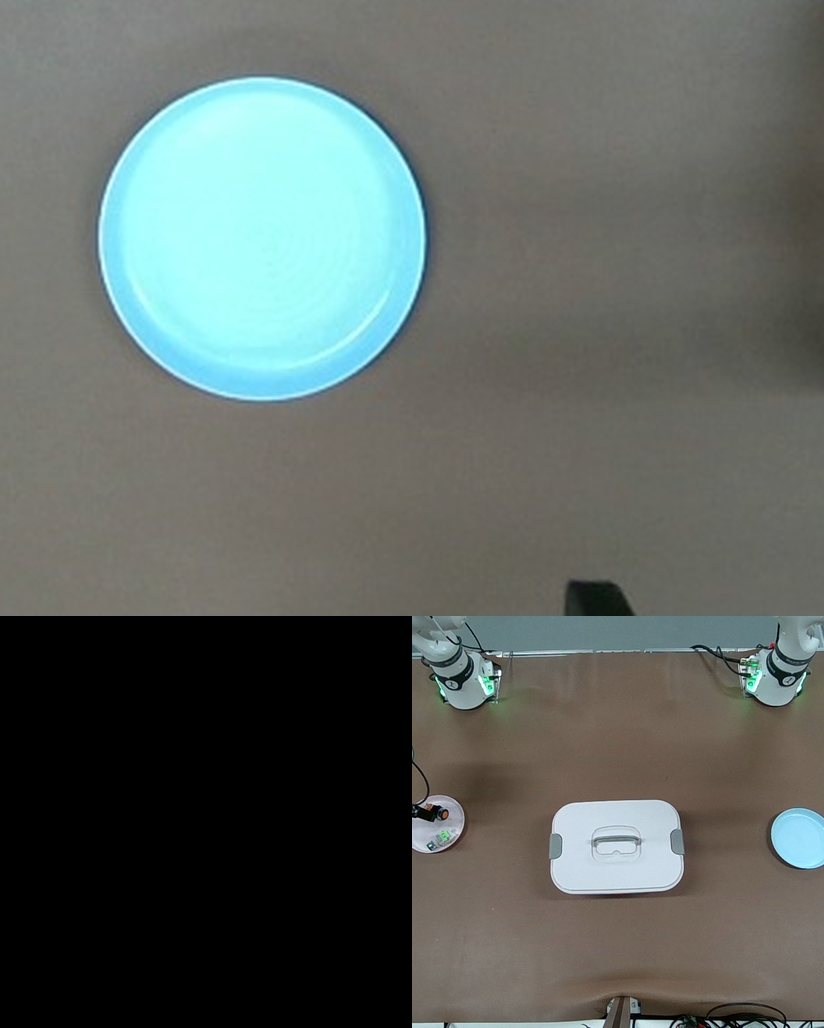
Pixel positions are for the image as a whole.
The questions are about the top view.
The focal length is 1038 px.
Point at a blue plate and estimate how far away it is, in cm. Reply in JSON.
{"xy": [263, 238], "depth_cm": 60.4}
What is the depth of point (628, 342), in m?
0.618
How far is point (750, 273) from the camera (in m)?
0.611
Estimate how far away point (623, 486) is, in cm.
63.2
